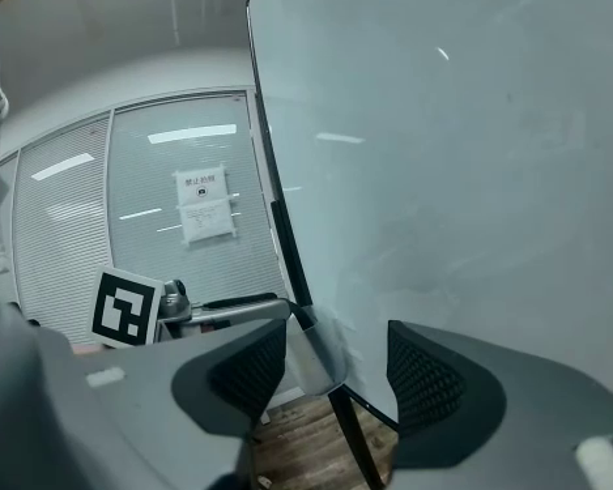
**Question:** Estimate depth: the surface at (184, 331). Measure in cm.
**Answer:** 16.1 centimeters

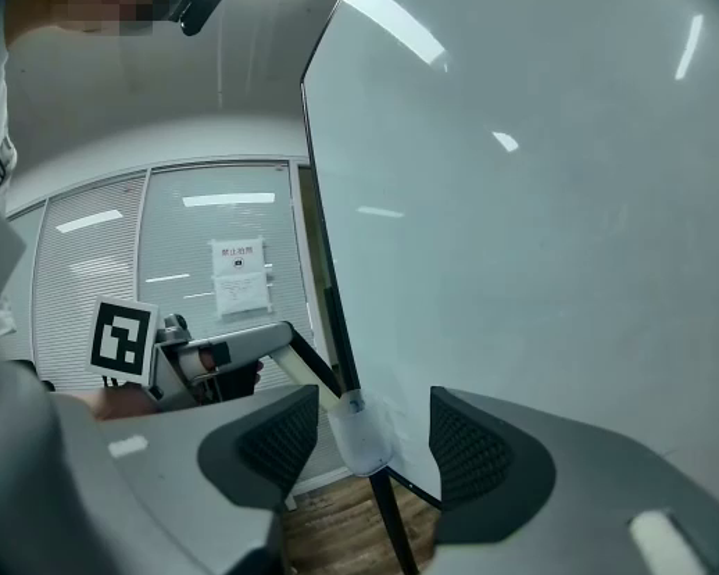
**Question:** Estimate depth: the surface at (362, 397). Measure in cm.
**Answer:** 26.6 centimeters

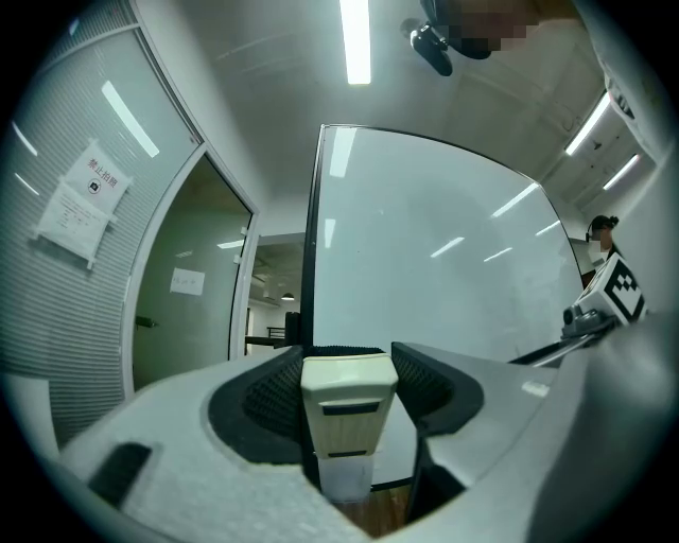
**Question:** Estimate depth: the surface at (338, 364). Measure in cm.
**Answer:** 7.6 centimeters

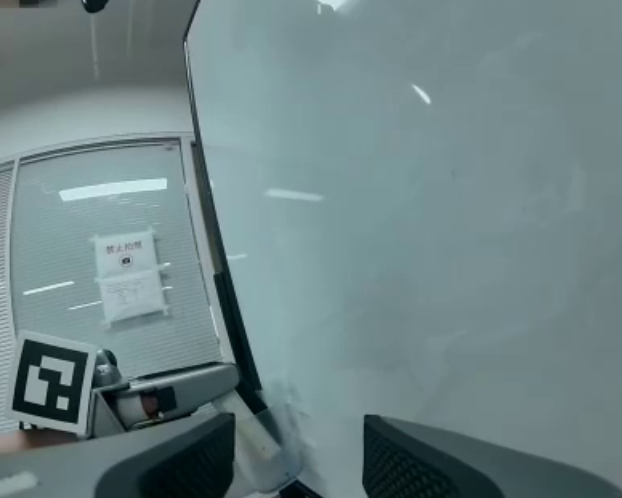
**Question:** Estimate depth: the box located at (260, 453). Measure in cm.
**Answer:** 18.2 centimeters

